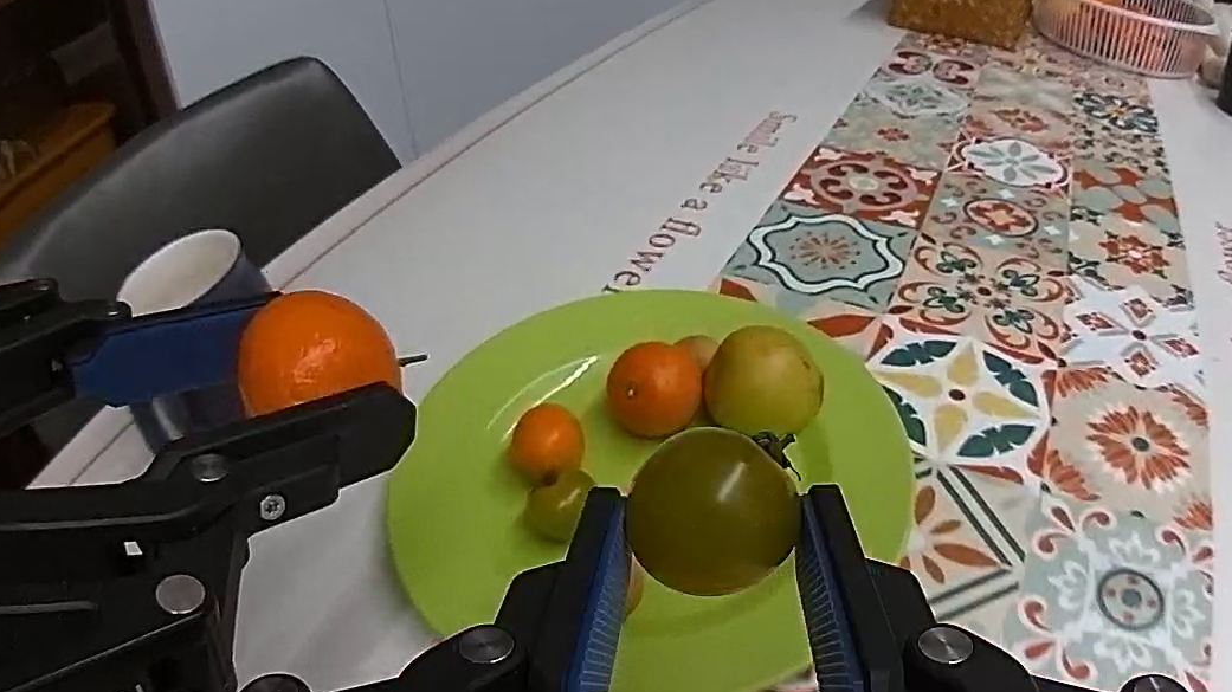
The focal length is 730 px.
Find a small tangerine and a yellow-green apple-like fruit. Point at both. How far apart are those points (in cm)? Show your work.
Small tangerine: at (655, 389), depth ≈ 29.9 cm
Yellow-green apple-like fruit: at (763, 379), depth ≈ 29.2 cm
Gap across the image ≈ 4.4 cm
Depth gap = 29.9 - 29.2 = 0.7 cm
Distance = √(gap across the image² + depth gap²) = √(4.4² + 0.7²) = 4.5 cm
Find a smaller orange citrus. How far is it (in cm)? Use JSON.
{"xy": [547, 440], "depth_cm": 28.7}
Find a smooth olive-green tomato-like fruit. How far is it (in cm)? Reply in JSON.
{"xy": [716, 509], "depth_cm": 10.4}
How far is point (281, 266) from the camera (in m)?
0.437
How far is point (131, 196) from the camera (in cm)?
39.6
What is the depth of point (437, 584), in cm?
24.6
